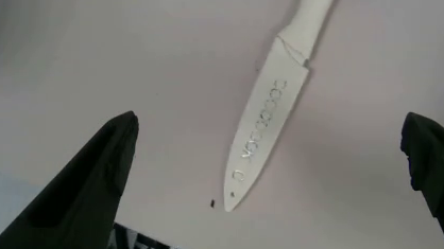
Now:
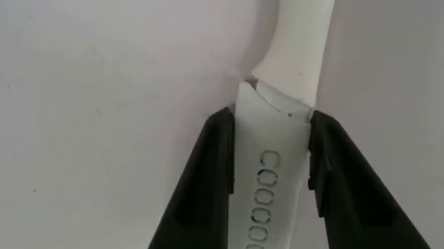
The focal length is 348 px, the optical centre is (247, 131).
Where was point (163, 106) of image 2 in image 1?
[228, 43]
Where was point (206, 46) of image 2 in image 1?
[259, 7]
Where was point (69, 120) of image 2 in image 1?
[173, 47]
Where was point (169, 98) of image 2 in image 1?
[232, 38]
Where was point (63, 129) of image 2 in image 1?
[168, 53]
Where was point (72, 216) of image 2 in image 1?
[164, 109]
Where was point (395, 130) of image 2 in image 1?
[383, 75]
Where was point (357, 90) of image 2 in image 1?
[356, 44]
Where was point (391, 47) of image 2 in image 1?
[382, 16]
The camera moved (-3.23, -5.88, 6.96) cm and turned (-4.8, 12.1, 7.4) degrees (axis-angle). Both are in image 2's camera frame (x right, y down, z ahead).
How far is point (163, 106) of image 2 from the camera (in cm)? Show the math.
In image 1: (228, 43)
Lens distortion: small
Without the rotation = (228, 43) rotated by (4.8, -12.1, -7.4) degrees = (137, 15)
Disparity in y = 15 − 106 = -91 px
Pixels from centre = 15 − 131 = -116 px
Depth = (focal length × move down − pixels from centre × move ahead) / disparity = (348 × (-5.88) − (-116) × 6.96) / (-91) = (-2046.24 − (-807.36)) / (-91) = -1238.88 / (-91) = 13.6 cm
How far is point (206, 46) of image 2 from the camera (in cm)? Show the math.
In image 1: (259, 7)
Lens distortion: small
Without the rotation = (259, 7) rotated by (4.8, -12.1, -7.4) degrees = (165, -26)
Disparity in y = -26 − 46 = -72 px
Pixels from centre = -26 − 131 = -157 px
Depth = (focal length × move down − pixels from centre × move ahead) / disparity = (348 × (-5.88) − (-157) × 6.96) / (-72) = (-2046.24 − (-1092.72)) / (-72) = -953.52 / (-72) = 13.2 cm
